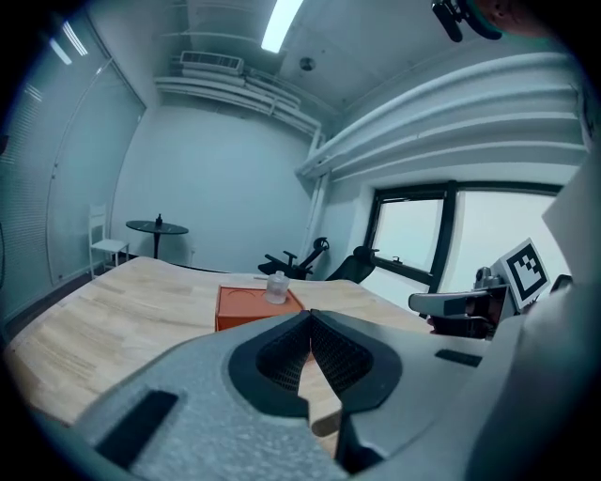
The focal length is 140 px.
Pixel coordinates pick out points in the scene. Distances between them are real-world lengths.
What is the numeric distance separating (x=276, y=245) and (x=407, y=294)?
76.23 inches

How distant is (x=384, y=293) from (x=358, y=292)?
79.6 centimetres

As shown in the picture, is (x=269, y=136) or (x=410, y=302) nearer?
(x=410, y=302)

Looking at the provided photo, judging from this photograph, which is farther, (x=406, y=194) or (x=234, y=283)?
(x=406, y=194)

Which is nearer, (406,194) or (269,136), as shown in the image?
(406,194)

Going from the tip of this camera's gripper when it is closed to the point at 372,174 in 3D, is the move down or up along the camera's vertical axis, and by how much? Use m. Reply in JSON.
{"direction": "up", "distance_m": 0.830}

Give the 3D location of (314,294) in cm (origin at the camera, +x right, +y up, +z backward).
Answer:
(5.0, -27.4, -69.6)

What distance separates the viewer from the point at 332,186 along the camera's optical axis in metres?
2.15

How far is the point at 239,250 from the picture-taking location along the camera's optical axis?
212.9 centimetres

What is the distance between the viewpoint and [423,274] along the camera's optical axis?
3.476 ft

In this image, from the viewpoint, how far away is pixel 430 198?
3.581 feet

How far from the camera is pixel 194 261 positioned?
1.87 meters

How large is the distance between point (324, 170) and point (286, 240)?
1261 millimetres

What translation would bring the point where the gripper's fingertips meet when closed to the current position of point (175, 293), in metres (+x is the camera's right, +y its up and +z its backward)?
(-0.452, -0.129, -0.263)

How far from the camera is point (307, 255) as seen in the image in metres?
2.10

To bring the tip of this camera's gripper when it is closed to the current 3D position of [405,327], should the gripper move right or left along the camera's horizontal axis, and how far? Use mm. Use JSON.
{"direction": "right", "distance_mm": 440}

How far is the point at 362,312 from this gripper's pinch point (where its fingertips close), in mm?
621

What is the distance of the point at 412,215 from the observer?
1.28 m

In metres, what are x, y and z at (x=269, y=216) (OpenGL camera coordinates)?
(-0.567, 0.390, -2.230)

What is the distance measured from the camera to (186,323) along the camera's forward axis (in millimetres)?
280

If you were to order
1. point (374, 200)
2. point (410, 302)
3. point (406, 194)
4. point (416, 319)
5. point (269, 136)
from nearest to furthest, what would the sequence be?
point (410, 302)
point (416, 319)
point (406, 194)
point (374, 200)
point (269, 136)

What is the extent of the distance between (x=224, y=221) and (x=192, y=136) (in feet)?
4.70

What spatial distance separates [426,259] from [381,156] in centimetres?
115.5

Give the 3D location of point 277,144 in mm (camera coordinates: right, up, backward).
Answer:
(-449, 1618, -2094)

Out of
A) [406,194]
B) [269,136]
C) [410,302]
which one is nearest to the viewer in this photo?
[410,302]

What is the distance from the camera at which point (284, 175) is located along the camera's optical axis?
222.5 centimetres

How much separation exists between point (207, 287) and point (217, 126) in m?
2.47
